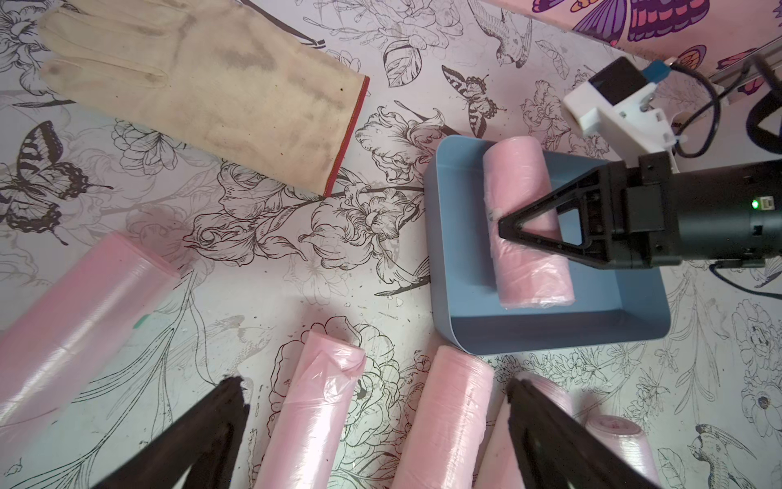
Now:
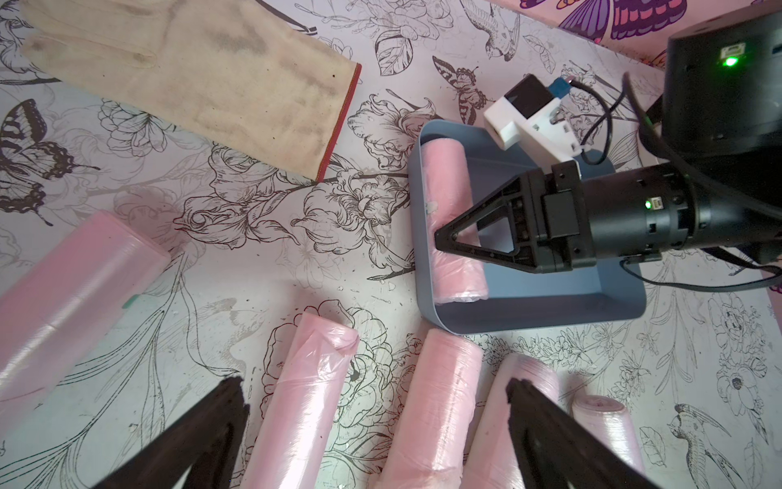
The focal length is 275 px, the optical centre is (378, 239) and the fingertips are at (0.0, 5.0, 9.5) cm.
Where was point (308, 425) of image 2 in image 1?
[314, 448]
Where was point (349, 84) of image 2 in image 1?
[357, 97]
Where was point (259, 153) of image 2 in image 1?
[267, 169]
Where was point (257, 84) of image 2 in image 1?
[265, 100]
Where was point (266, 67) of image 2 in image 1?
[274, 83]
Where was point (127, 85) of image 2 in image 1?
[139, 105]
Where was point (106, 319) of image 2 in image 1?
[118, 337]
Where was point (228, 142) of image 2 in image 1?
[236, 159]
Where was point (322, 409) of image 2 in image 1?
[328, 432]
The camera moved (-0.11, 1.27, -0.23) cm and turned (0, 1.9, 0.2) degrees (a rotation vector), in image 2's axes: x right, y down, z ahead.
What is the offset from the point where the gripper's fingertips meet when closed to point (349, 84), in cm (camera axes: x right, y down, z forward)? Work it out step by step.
Same point in image 1: (357, 97)
Lens distortion: small, but non-square pixels can throw off triangulation
Depth ~ 26.7 cm
Right of the camera ~ -2.8 cm
Down from the camera ~ -14.1 cm
Offset = (right, down, depth) - fingertips = (-2.8, -14.1, 26.7) - (0.0, 5.0, 9.5) = (-2.8, -19.1, 17.2) cm
Would closing now pinch that exact spot? no
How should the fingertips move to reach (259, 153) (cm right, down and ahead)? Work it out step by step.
Same point in image 1: (267, 169)
Lens distortion: small, but non-square pixels can throw off triangulation
Depth ~ 23.1 cm
Right of the camera ~ -10.0 cm
Down from the camera ~ -6.8 cm
Offset = (right, down, depth) - fingertips = (-10.0, -6.8, 23.1) - (0.0, 5.0, 9.5) = (-10.0, -11.8, 13.6) cm
Would closing now pinch that exact spot? no
